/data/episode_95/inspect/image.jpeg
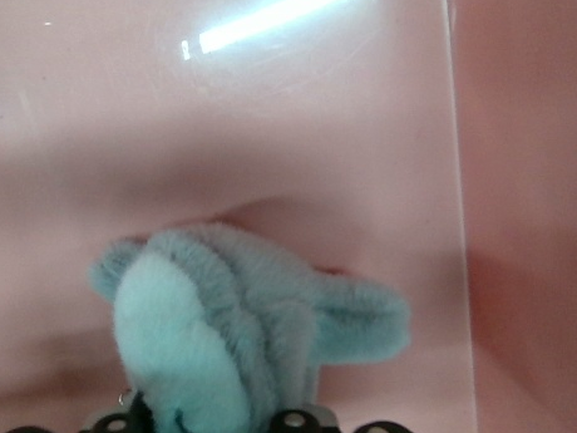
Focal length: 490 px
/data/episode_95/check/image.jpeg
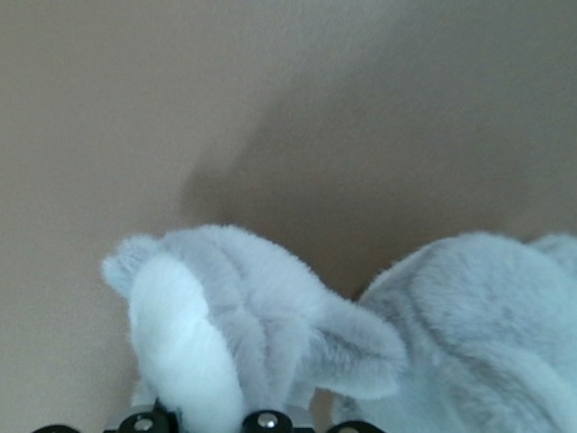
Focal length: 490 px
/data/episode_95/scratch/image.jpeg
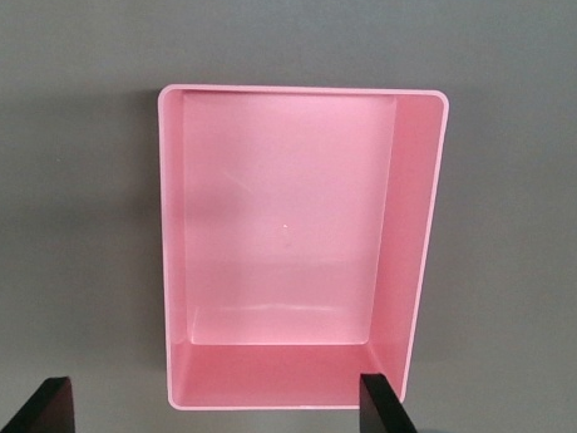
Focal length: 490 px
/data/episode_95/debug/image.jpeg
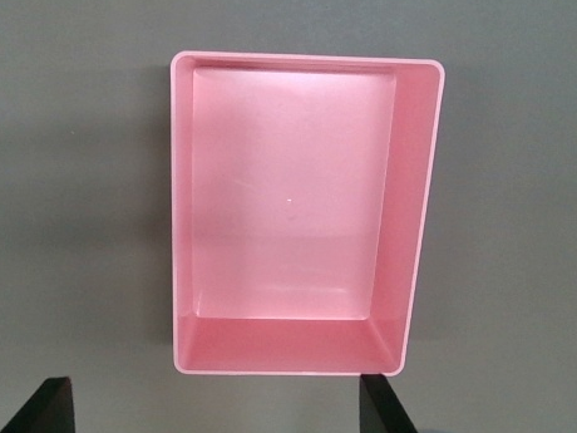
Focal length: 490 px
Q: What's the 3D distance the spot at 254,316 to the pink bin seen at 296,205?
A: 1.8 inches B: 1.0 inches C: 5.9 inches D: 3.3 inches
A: C: 5.9 inches
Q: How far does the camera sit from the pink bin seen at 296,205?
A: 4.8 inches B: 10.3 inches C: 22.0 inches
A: C: 22.0 inches
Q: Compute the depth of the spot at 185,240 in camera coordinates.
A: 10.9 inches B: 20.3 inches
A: B: 20.3 inches
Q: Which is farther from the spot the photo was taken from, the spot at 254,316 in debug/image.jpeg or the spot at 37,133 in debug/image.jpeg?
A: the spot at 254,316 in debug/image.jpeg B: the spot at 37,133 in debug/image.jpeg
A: A: the spot at 254,316 in debug/image.jpeg
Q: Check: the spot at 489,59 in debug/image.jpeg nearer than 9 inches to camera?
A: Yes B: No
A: B: No
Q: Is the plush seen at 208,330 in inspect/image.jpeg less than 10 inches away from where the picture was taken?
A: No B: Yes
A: B: Yes
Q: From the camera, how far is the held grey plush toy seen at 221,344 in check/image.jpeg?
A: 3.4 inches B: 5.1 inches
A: B: 5.1 inches
